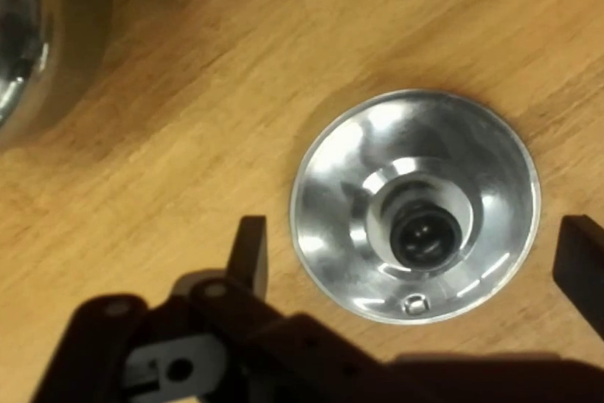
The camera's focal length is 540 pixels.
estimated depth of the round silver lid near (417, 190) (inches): 7.7
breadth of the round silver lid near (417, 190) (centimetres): 9.4
